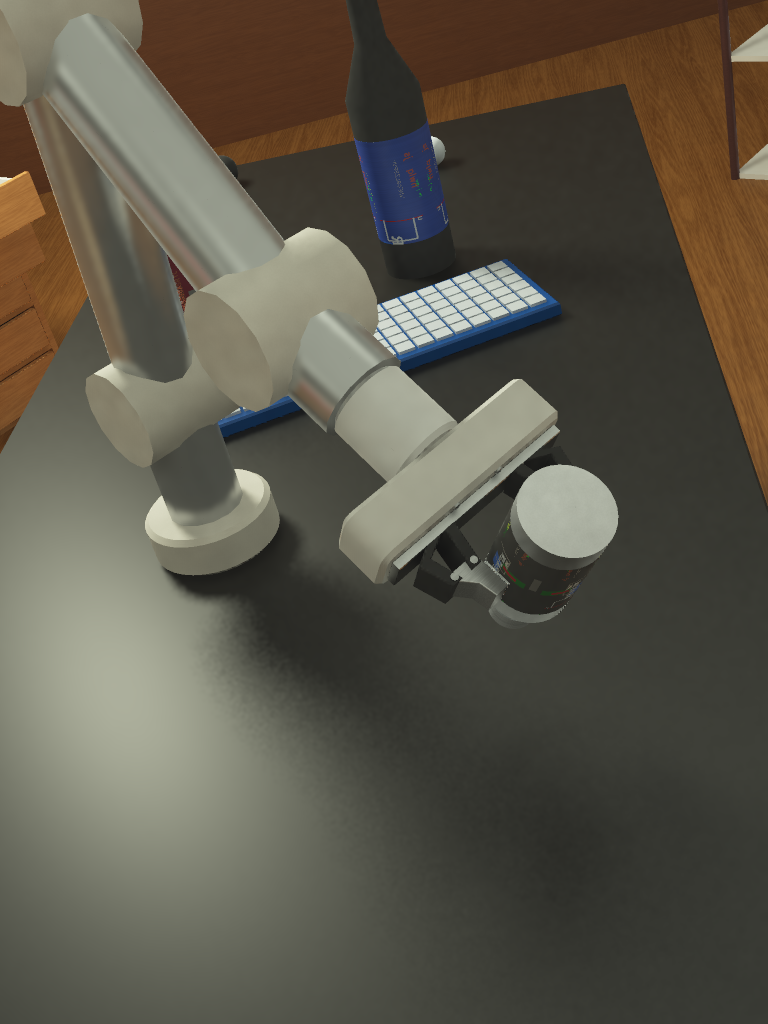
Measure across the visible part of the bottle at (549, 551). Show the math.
True size ≈ 5.1 cm
Edge pixels: (501, 526), (589, 571)
Apparent size = sqrt((589 - 501)^2 + (571 - 526)^2) = 99 px
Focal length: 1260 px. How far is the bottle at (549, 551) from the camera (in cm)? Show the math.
Distance from the camera = focal length * true size / apparent size = 1260 * 5.1 / 99 = 64.9 cm
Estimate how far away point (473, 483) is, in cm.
68.9
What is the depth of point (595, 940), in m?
0.632
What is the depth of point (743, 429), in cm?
209.0
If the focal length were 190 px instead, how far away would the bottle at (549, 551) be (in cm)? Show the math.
Distance from the camera = focal length * true size / apparent size = 190 * 5.1 / 99 = 9.8 cm
